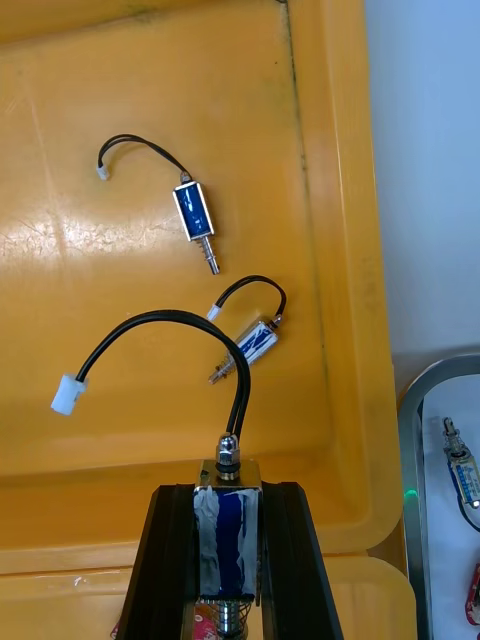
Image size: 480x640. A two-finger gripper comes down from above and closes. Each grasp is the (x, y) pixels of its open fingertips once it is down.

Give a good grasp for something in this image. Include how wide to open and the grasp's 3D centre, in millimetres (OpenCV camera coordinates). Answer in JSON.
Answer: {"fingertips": [[169, 232], [230, 210]], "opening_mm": 38, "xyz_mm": [-18, -52, 231]}

